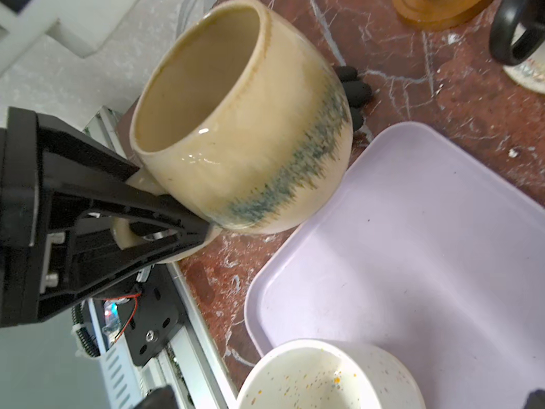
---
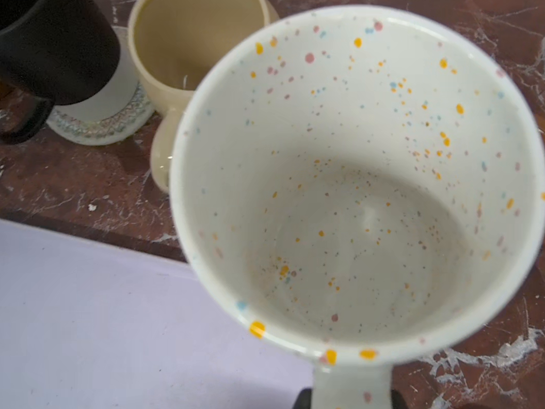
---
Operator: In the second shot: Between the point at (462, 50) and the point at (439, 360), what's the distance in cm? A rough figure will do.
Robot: 21 centimeters
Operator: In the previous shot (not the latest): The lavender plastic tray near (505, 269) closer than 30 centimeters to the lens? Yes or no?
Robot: yes
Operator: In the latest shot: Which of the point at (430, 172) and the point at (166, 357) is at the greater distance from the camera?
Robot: the point at (166, 357)
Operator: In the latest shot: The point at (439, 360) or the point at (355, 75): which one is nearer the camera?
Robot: the point at (355, 75)
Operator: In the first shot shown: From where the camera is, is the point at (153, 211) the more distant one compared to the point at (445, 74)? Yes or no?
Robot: no
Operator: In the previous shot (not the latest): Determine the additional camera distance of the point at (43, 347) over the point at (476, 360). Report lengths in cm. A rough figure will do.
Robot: 30 centimeters
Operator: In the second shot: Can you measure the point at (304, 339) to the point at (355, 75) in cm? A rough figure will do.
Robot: 8 centimeters
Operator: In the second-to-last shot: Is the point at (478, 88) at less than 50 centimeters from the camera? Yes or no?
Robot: yes
